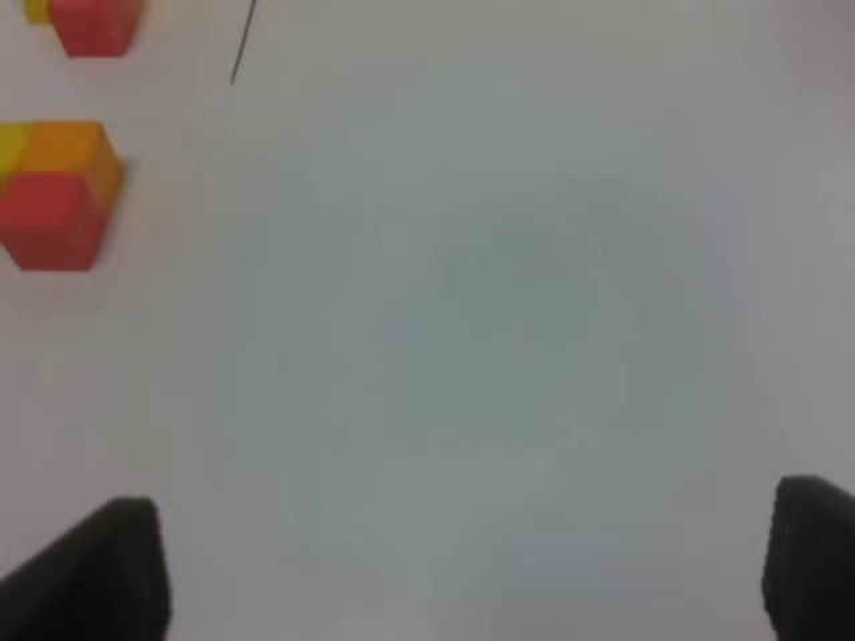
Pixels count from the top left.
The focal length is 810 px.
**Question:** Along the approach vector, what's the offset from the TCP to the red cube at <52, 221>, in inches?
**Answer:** 13.2 in.

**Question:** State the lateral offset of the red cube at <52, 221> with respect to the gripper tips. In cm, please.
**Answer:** Left 19.5 cm.

